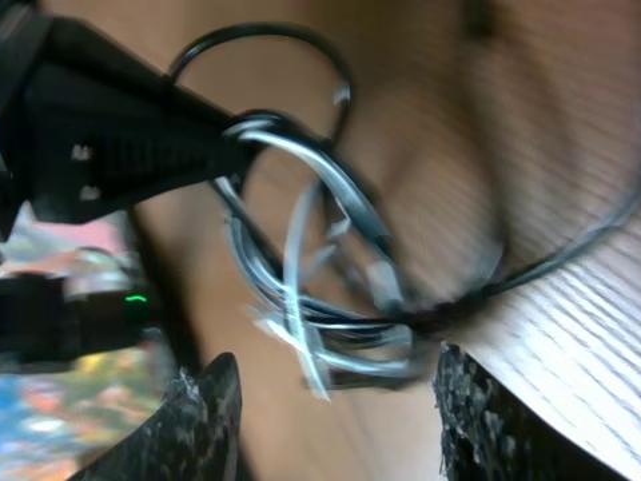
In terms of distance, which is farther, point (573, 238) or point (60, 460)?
point (60, 460)

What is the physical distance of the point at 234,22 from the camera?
32.1cm

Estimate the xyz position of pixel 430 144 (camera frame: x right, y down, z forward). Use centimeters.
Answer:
(4.4, -3.8, 17.3)

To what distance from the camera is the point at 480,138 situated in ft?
0.507

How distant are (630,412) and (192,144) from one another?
0.551 feet

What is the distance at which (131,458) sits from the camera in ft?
0.188

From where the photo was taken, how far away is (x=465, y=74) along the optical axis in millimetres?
158

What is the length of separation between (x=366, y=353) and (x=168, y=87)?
0.464 feet

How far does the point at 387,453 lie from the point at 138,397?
4.871 feet

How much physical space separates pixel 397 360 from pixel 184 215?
0.989 ft

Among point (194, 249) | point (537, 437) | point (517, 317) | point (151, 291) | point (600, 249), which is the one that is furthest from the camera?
point (151, 291)

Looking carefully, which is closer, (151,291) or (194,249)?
(194,249)

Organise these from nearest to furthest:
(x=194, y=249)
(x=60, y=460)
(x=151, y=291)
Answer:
1. (x=194, y=249)
2. (x=151, y=291)
3. (x=60, y=460)

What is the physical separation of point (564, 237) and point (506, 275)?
24 mm

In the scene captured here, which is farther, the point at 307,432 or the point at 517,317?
the point at 307,432

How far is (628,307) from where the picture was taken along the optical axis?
11.8 centimetres

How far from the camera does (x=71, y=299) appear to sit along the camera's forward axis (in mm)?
414

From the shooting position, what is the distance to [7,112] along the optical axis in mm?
131

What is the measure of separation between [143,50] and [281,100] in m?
0.370

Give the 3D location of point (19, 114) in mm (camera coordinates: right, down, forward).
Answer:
(-94, -39, 135)

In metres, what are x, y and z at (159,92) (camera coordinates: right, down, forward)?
(-0.062, -0.057, 0.167)

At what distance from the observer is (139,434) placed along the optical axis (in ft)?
0.208

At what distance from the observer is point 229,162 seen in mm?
179
